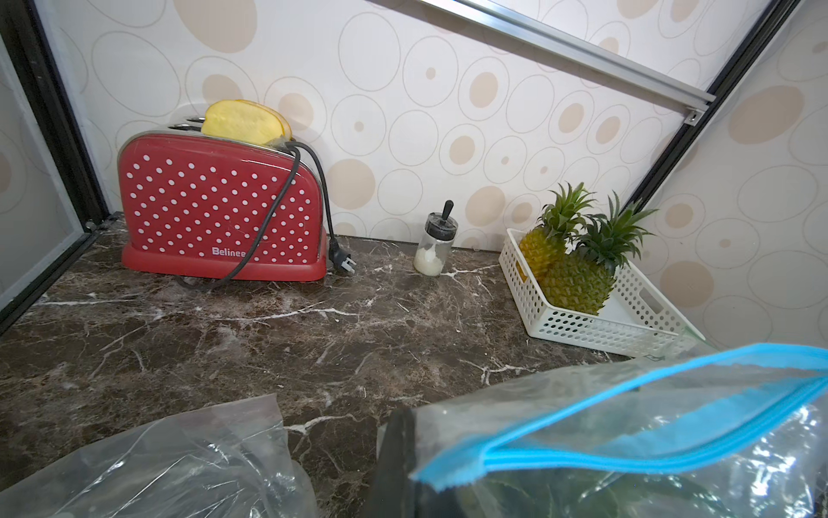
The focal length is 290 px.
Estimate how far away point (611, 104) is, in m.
0.638
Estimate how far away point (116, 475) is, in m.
0.176
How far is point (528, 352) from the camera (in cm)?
51.5
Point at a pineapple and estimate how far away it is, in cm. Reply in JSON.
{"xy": [576, 285], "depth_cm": 51.9}
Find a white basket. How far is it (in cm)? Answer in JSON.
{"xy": [634, 314], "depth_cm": 67.7}
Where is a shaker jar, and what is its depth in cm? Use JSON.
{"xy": [441, 225], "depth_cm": 54.9}
